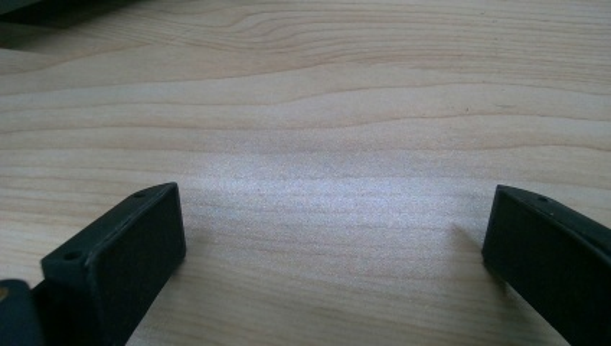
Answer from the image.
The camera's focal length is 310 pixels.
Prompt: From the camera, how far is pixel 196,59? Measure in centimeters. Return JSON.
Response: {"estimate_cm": 13.4}

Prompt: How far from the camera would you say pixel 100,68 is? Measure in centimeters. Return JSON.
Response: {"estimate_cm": 13.2}

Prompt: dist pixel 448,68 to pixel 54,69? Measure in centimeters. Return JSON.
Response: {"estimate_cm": 16.8}

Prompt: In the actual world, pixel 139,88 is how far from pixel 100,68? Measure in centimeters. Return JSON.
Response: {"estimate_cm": 2.2}

